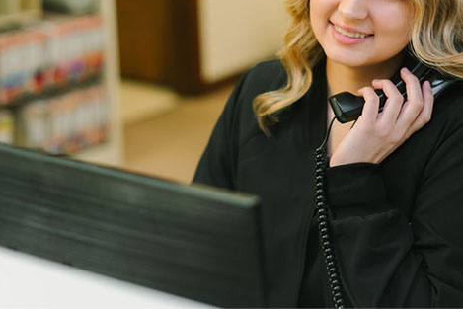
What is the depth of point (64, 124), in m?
3.543
